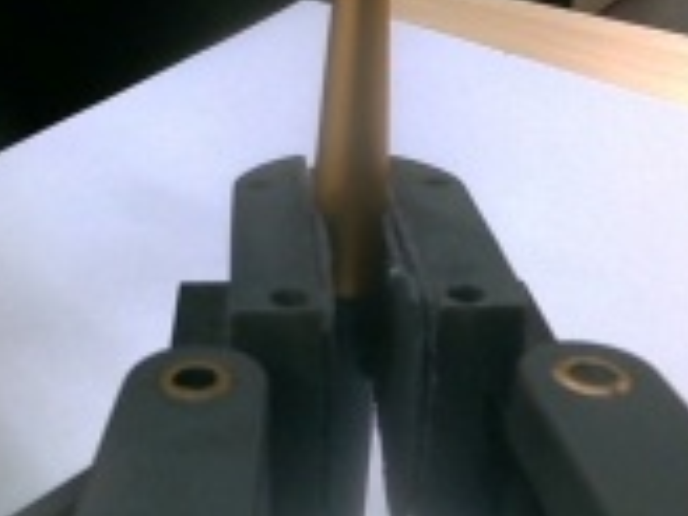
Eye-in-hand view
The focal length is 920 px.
Between the spot at pixel (127, 262) and the spot at pixel (635, 195), what's the distance, in centimeters?
Answer:
23.0
The spot at pixel (627, 56) to the spot at pixel (304, 262), how far, in centimeters?
Answer:
50.1
Where along the depth axis is the spot at pixel (27, 190), counting from the camera, in centimeters?
Answer:
50.5
Can you tell how far the spot at pixel (127, 262) is from the camera, in centimeters?
Answer:
42.9
Give me the difference in range between the spot at pixel (635, 195) and the spot at pixel (455, 295), the first being farther. Use centimeters.
Answer:
31.6
Give me the range from the camera to the spot at pixel (677, 459). Use centimeters.
Answer:
6.4
